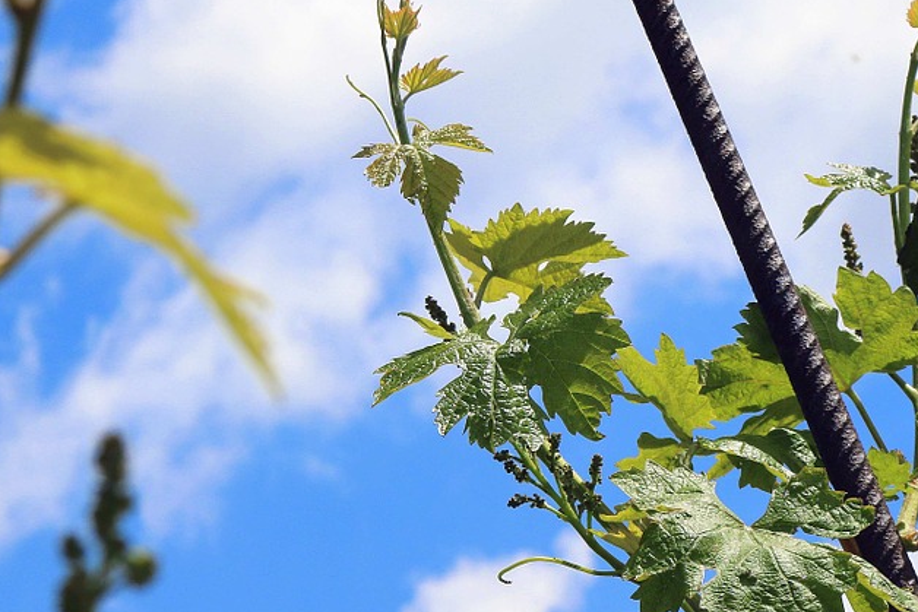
The z-distance from the camera to the dark green leaf at (738, 563) is 80.2 cm.
Seen from the camera, the yellow-green leaf at (116, 205) lies at a depth of 39.4 cm.
